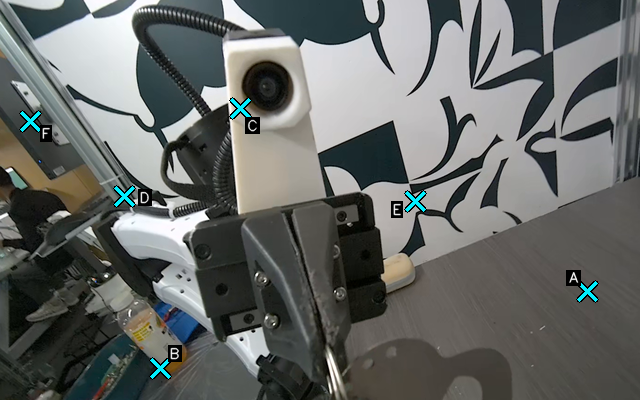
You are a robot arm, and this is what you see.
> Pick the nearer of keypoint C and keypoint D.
Keypoint C is closer to the camera.
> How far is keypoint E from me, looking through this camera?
Somewhere near 70.9 centimetres.
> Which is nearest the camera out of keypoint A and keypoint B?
It looks like keypoint A is nearer.
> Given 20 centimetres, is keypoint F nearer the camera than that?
No.
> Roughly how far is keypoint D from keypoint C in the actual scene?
I'd say 62.4 centimetres.
